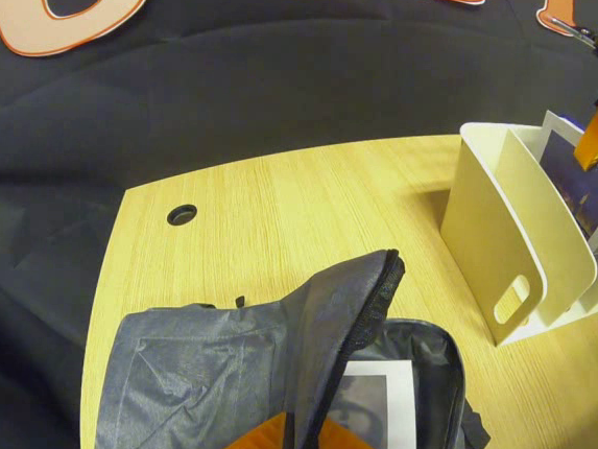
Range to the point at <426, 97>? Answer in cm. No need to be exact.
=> 62 cm.
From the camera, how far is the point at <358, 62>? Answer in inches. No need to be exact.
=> 21 in.
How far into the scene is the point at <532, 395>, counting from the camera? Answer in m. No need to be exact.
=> 0.28 m.
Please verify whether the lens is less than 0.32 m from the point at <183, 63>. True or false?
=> False.
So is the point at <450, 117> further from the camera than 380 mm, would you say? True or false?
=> True.
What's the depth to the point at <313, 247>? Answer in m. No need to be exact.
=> 0.49 m.
